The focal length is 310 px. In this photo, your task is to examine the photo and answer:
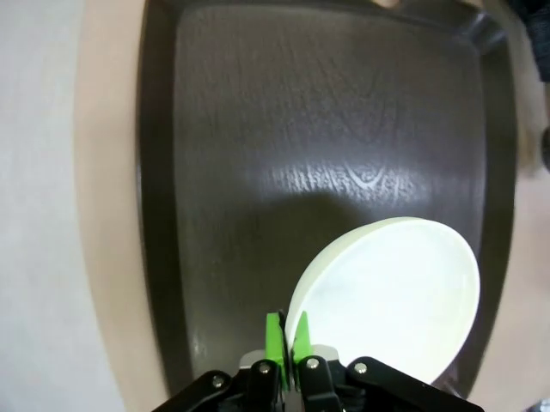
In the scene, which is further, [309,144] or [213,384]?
[309,144]

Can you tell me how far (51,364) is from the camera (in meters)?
0.21

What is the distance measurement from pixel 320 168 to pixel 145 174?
0.12 metres

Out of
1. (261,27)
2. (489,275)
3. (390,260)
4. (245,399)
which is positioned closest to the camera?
(245,399)

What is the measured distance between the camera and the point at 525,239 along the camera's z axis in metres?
0.28

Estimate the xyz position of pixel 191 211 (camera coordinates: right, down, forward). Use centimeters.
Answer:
(-5.2, -0.1, 20.4)

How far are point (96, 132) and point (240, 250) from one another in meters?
0.13

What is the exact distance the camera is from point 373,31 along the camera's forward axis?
7.84 inches

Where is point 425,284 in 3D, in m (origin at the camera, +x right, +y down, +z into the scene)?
(0.082, 0.038, 0.146)

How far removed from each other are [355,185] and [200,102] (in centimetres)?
12.4

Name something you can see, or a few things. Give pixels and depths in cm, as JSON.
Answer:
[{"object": "white bowl", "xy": [396, 293], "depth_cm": 14.7}]

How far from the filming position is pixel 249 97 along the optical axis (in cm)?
19.8

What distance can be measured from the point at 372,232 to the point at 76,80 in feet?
0.69

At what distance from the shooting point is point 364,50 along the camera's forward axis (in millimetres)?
201

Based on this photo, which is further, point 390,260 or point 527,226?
point 527,226

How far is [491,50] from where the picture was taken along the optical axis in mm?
222

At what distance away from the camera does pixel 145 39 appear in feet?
0.58

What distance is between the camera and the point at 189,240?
20.8 centimetres
